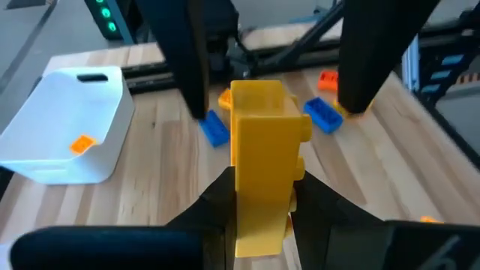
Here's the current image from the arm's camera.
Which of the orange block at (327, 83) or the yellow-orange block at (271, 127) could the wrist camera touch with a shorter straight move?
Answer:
the yellow-orange block
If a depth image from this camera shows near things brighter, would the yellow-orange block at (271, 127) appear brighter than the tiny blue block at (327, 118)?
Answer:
yes
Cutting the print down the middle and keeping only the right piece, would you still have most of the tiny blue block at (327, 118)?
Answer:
yes
